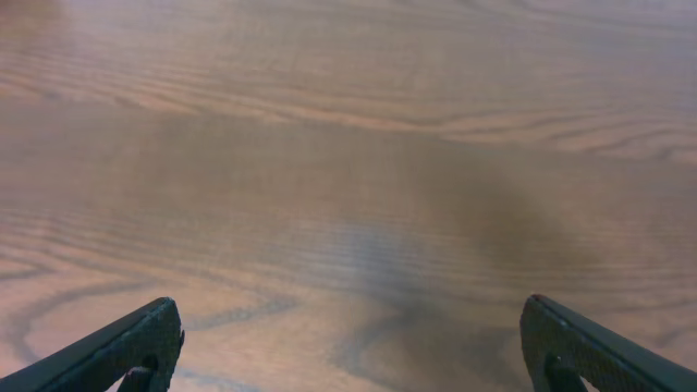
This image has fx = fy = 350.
(1) Which of pixel column 47, row 118 and pixel column 175, row 244 is the camera farther from?
Solution: Pixel column 47, row 118.
(2) For this image, is pixel column 478, row 23 less than 100 centimetres away from the camera?
Solution: Yes
(3) At what distance from the camera does pixel column 199, row 45 appear (centimetres)?
Solution: The camera is 42.9 centimetres from pixel column 199, row 45.
(4) What's the distance between pixel column 134, row 31 and pixel column 62, row 155 (centimetres)?
Solution: Around 20.2 centimetres, point to point.
(5) What's the z-distance of pixel column 62, row 155 from the camera (centimetres)?
Solution: It's roughly 33.4 centimetres from the lens.
(6) how far is it pixel column 47, row 118 to pixel column 175, row 244
Give it in centimetres.
Solution: Looks like 22.0 centimetres.
(7) Tell me whether pixel column 249, row 246 is closer to the camera than pixel column 134, row 31.
Solution: Yes
